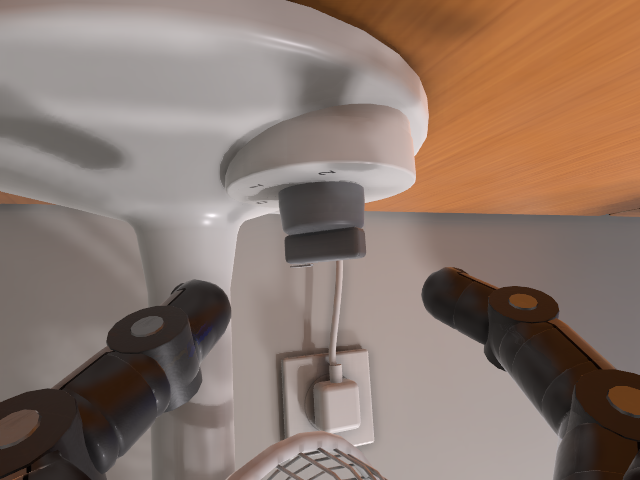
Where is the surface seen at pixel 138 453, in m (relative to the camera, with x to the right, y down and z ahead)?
(-0.137, 0.162, 0.339)

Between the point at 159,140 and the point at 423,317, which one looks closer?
the point at 159,140

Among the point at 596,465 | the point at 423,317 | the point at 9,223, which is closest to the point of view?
the point at 596,465

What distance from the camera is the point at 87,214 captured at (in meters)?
0.348

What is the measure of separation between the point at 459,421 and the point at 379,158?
1.316 feet

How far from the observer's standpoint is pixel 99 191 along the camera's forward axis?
0.528ft

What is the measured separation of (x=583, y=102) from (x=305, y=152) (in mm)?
136

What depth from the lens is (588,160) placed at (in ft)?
0.946

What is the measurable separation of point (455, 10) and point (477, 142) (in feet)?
0.409

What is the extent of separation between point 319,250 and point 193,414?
0.080 m

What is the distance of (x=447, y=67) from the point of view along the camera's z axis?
155 millimetres

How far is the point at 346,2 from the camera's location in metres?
0.117

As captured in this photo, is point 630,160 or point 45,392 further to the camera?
point 630,160

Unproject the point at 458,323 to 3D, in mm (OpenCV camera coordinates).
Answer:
(37, 22, 120)

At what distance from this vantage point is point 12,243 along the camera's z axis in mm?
326

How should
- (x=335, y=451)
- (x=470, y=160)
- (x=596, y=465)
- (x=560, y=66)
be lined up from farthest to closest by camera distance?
(x=470, y=160) → (x=335, y=451) → (x=560, y=66) → (x=596, y=465)

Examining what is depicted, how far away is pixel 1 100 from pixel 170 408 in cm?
9.1

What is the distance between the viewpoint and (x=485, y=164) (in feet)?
0.928

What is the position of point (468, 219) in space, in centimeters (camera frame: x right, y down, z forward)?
(16.5, -2.3, 49.7)

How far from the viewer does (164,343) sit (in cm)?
10.4

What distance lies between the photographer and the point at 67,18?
0.096 meters

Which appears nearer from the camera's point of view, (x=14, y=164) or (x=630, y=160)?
(x=14, y=164)

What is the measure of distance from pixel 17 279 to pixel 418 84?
315mm
